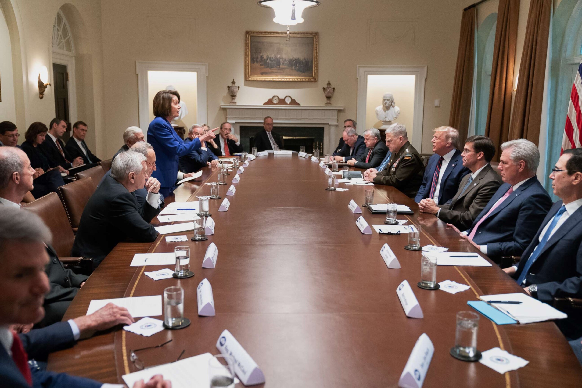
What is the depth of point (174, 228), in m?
3.039
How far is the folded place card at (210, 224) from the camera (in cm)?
291.4
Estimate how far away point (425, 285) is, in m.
2.082
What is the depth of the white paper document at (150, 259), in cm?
242.8
